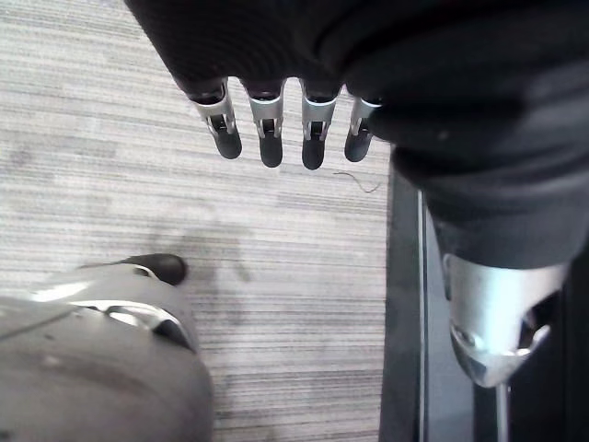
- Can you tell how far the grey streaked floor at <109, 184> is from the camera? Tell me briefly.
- Around 530 millimetres.
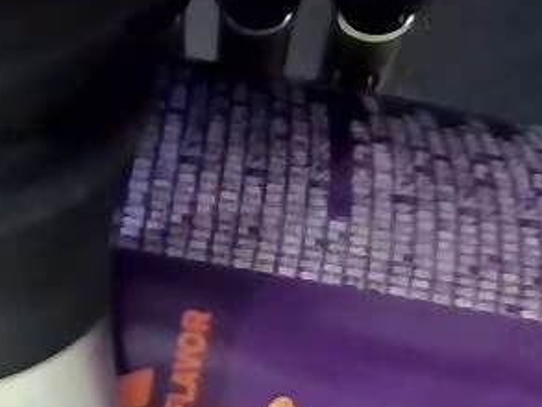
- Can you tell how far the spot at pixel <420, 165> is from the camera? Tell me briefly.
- Around 97 millimetres.
